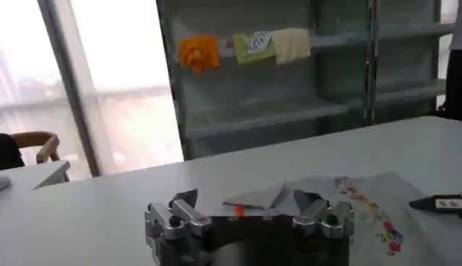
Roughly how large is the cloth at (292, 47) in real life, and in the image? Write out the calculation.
Actual size ~ 15.5 cm
Endpoints: (289, 28), (294, 60)
Apparent size = sqrt((294 - 289)**2 + (60 - 28)**2) = 32 px
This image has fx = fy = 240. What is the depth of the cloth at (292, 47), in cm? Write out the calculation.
Distance = focal length * actual size / apparent size = 240 * 15.5 / 32 = 116.2 cm
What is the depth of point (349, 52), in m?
1.258
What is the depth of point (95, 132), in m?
1.684
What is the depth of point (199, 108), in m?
1.530
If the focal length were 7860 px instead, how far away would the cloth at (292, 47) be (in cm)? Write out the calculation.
Distance = focal length * actual size / apparent size = 7860 * 15.5 / 32 = 3807.2 cm
